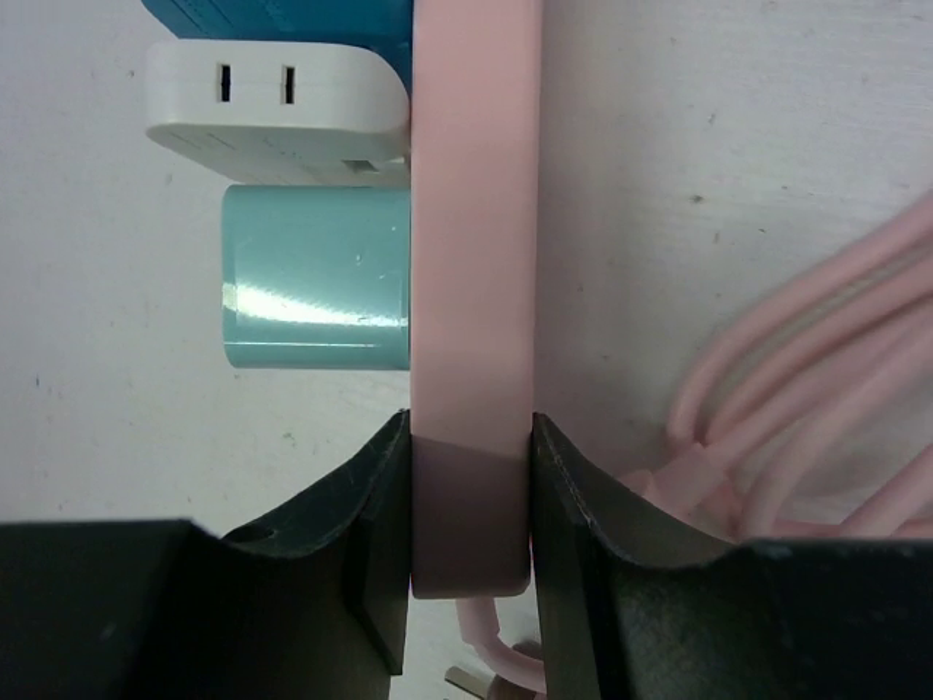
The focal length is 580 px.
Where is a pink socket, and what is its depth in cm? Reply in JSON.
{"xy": [477, 47], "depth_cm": 11.6}
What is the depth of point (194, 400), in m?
0.234
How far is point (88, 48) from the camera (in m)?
0.234
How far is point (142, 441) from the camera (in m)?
0.251
